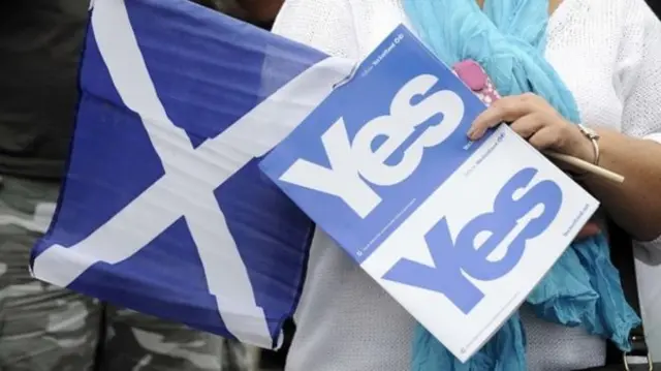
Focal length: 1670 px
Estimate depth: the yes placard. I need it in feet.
5.8 feet.
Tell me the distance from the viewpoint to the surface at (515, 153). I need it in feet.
5.8 feet.
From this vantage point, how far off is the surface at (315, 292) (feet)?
6.2 feet.
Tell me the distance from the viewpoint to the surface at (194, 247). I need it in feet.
6.2 feet.
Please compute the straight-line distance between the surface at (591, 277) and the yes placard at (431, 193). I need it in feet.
0.8 feet.
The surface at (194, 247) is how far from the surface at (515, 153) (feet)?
1.3 feet.
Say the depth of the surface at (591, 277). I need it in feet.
6.2 feet.
